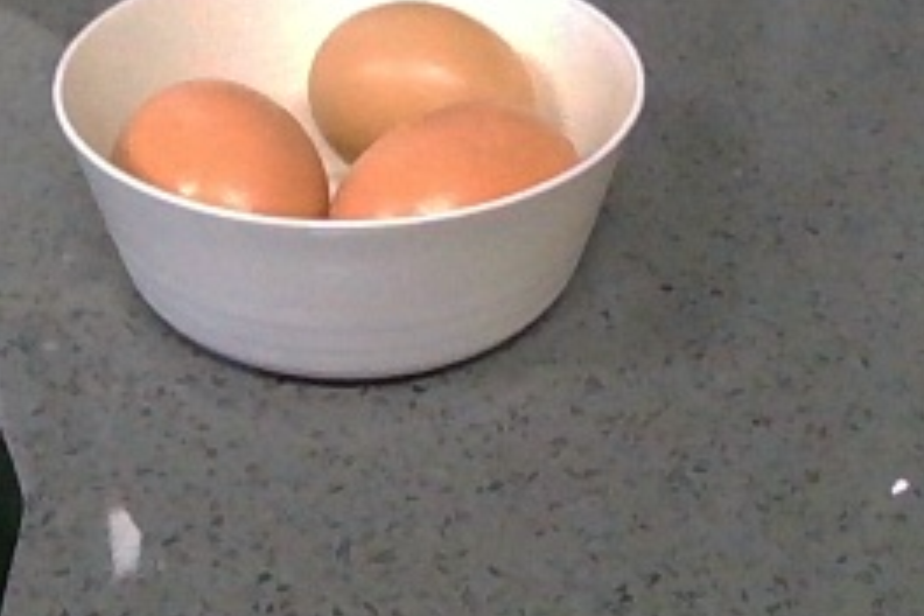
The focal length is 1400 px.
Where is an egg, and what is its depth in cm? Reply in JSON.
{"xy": [204, 138], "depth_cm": 27.3}
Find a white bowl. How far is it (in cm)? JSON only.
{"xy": [295, 295], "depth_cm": 25.1}
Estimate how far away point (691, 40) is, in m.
0.42
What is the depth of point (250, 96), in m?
0.29
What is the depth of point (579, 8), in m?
0.31
